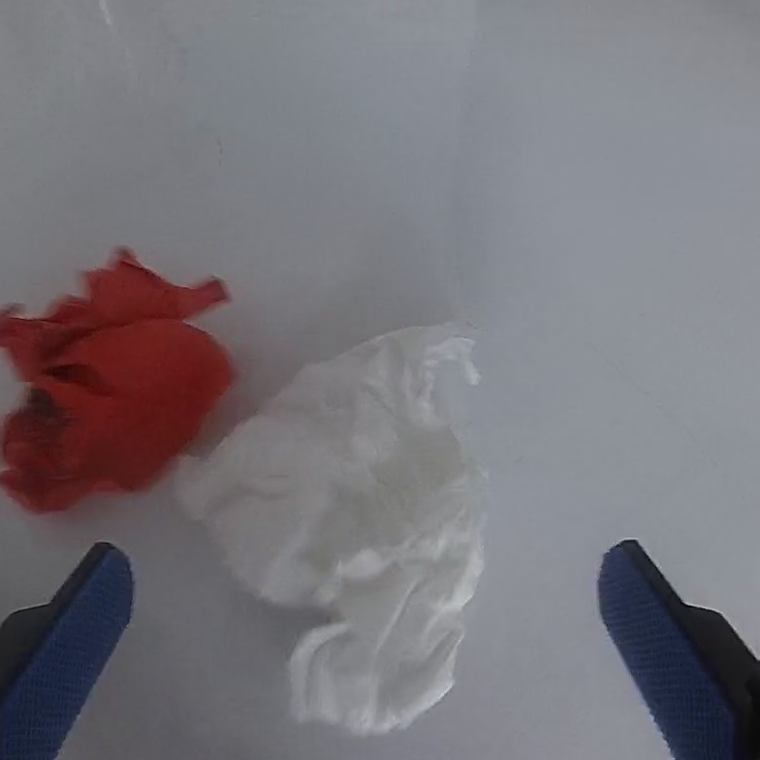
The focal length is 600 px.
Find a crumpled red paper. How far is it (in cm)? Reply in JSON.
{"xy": [108, 394], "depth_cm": 15.5}
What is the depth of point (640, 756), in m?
0.132
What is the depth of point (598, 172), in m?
0.215
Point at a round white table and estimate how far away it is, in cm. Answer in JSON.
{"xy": [657, 183], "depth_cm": 21.2}
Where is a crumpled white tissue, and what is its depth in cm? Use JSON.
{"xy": [376, 511], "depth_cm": 13.9}
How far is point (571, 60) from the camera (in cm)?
24.6
